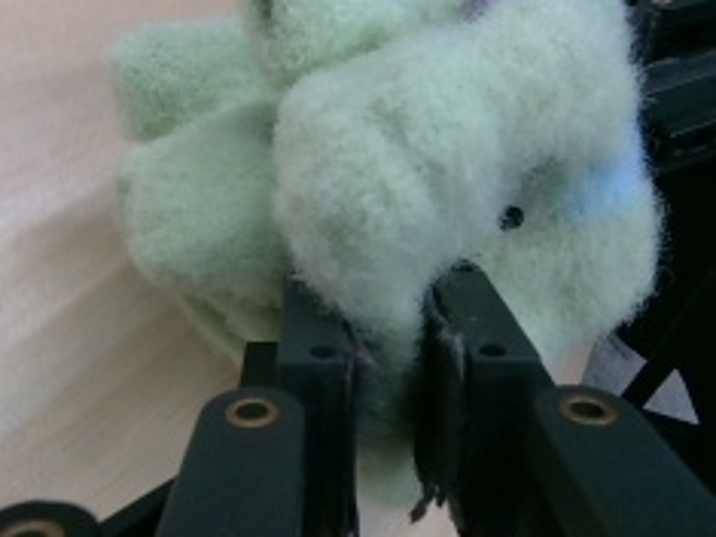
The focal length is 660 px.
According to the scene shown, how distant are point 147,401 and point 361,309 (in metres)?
0.065

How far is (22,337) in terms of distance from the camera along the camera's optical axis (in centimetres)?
12.1

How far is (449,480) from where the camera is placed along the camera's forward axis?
0.261ft

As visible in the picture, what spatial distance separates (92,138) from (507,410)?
118mm

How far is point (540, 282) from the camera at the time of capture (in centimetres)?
12.0

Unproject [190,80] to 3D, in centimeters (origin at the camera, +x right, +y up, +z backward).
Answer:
(-3.4, 3.8, -13.2)

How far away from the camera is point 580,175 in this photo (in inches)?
4.40

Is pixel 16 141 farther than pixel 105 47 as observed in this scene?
No

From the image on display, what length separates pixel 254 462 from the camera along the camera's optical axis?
6.0 cm

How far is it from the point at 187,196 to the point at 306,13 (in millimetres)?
37

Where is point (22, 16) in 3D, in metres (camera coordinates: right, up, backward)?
(-0.080, 0.060, -0.153)

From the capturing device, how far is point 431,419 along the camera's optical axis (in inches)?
3.47

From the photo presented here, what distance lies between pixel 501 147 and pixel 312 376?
0.048 m

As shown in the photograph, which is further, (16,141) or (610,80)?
(16,141)

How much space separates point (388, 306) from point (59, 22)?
0.408ft

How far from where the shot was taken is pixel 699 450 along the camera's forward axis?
1.263 feet

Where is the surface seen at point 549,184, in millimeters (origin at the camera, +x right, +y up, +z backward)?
(32, 14, -113)

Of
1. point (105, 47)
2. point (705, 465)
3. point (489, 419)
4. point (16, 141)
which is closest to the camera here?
point (489, 419)

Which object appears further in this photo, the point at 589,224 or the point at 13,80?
the point at 13,80

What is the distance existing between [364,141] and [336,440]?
0.035m

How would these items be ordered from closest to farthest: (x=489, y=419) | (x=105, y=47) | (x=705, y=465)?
(x=489, y=419) < (x=105, y=47) < (x=705, y=465)

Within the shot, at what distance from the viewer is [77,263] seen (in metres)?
0.134

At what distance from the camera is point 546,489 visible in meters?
0.064
